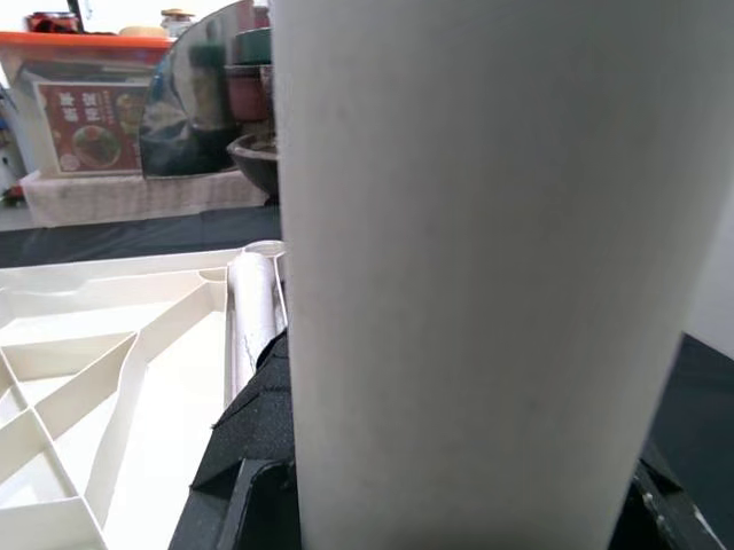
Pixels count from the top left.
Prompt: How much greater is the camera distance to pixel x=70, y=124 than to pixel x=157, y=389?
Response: 64.1cm

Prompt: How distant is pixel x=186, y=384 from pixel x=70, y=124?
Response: 89.1cm

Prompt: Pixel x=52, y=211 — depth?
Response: 98.7cm

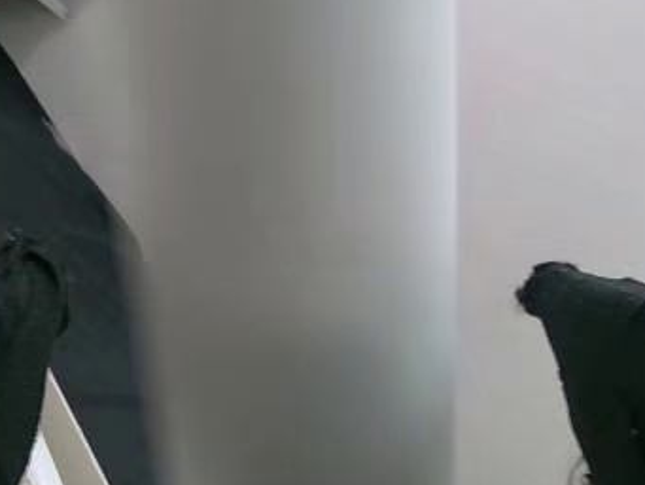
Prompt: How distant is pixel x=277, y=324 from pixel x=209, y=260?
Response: 1.1cm

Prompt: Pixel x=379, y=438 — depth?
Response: 9.4cm

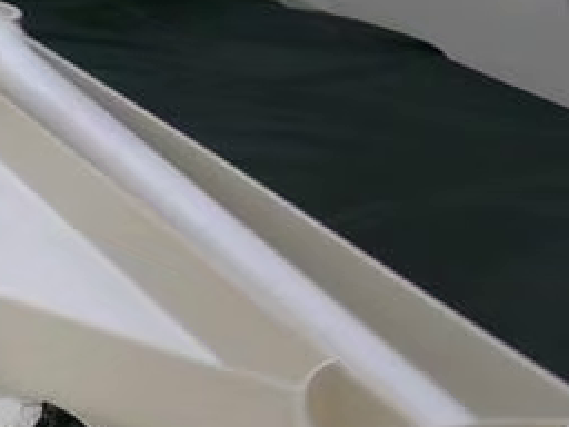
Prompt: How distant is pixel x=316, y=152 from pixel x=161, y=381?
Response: 26.6cm

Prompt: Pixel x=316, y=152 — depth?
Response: 49.2cm

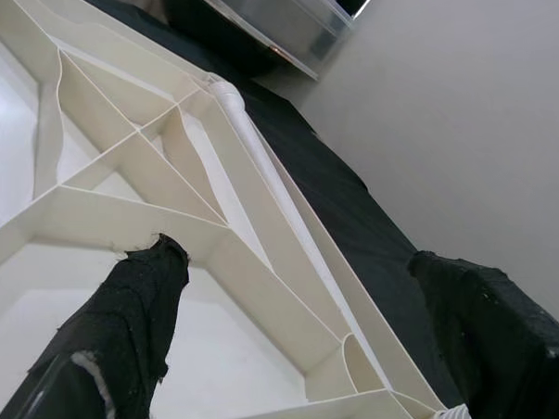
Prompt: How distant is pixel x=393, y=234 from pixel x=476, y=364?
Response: 54.7cm

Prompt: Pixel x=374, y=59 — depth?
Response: 79.3cm

